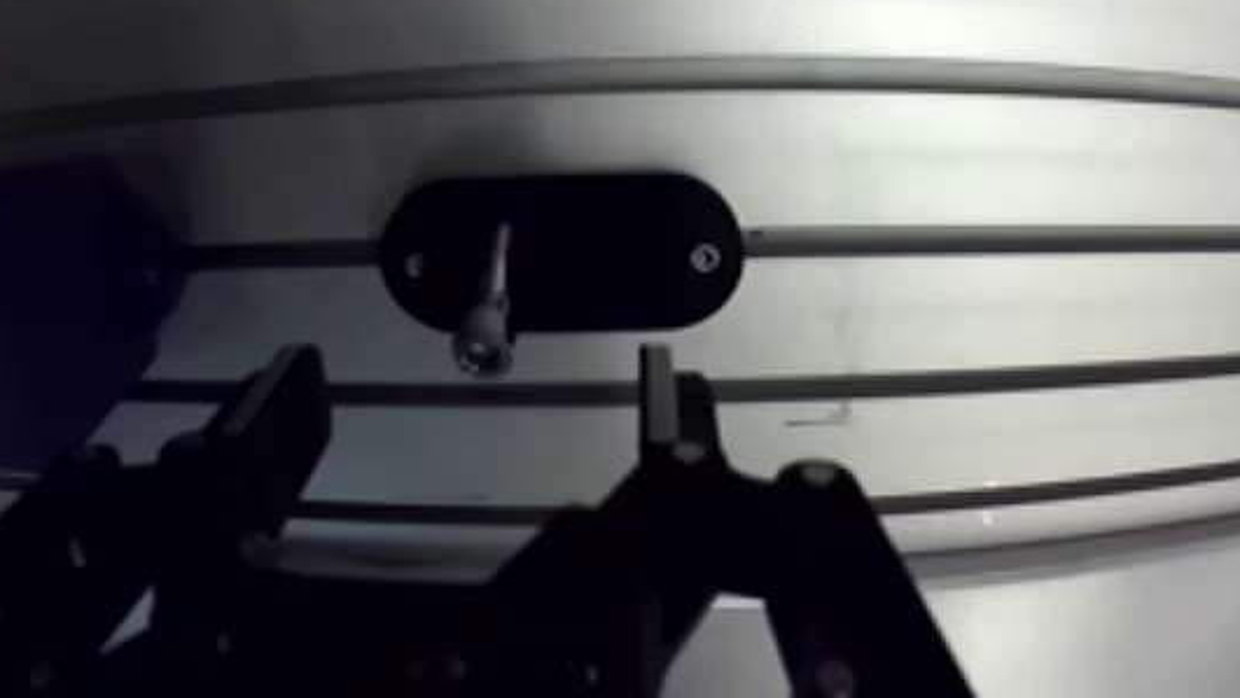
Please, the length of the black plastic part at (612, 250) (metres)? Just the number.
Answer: 0.104
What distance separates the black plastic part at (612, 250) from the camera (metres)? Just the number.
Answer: 0.250
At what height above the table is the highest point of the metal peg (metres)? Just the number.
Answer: 0.056
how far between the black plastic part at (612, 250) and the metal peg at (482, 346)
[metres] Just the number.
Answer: 0.054
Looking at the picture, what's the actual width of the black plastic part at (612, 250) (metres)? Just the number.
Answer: 0.044
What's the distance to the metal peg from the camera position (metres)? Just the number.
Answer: 0.213
